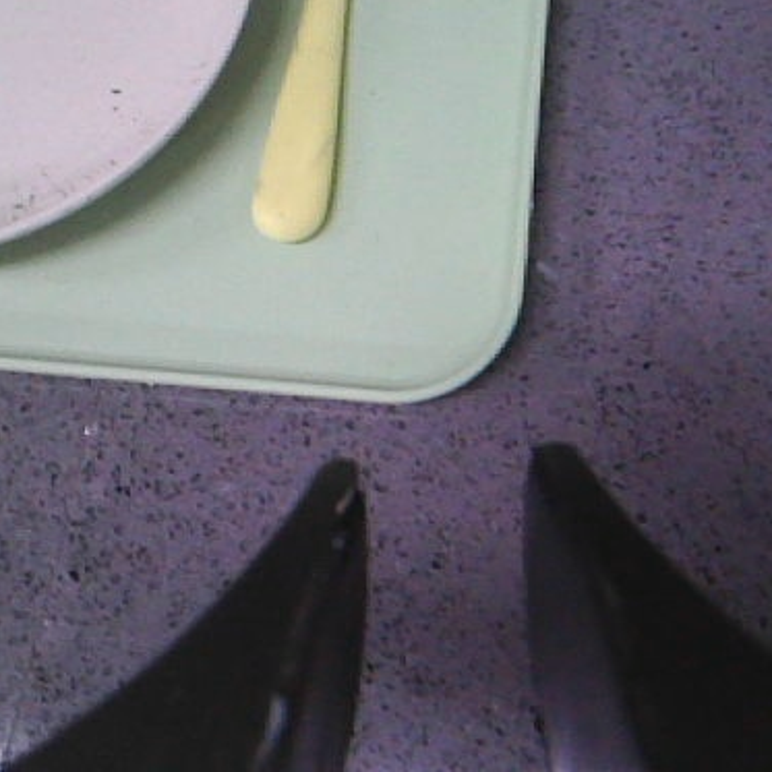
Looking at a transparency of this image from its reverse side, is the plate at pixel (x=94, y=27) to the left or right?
right
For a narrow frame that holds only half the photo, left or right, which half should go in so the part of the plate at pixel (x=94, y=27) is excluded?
right
